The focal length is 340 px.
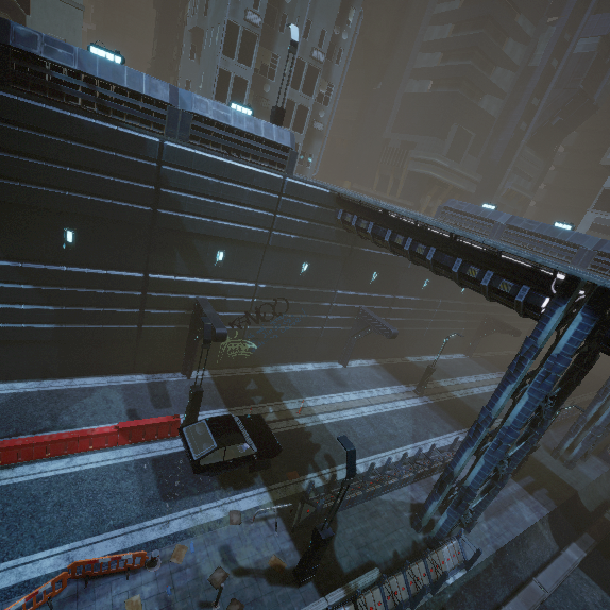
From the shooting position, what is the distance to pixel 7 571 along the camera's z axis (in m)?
9.25

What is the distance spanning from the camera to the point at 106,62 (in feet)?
42.7

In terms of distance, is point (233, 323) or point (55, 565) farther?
point (233, 323)

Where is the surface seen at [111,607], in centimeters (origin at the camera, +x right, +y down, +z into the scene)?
(-551, 860, 923)

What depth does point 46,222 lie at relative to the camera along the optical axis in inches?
534

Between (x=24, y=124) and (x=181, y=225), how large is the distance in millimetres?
6287

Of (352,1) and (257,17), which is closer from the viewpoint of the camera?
(257,17)

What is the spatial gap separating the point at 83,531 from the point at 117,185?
12.8 m

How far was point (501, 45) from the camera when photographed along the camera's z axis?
40.9 m

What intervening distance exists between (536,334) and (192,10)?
38.8 metres

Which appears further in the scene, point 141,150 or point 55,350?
point 55,350

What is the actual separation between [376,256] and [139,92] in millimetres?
16044

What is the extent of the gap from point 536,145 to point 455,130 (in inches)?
532

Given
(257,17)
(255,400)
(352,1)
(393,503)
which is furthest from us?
(352,1)

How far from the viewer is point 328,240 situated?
2118 cm

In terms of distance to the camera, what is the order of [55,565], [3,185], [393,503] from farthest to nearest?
[393,503], [3,185], [55,565]

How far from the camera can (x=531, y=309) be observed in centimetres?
1199

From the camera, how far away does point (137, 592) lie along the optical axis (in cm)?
972

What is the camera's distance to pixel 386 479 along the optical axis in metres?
15.3

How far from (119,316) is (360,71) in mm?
46485

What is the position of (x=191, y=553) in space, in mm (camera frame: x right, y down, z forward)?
(-3838, 8417, 11134)

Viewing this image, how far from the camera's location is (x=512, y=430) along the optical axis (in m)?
11.7

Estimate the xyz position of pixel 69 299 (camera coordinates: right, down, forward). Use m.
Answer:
(-10.54, -0.24, 14.99)
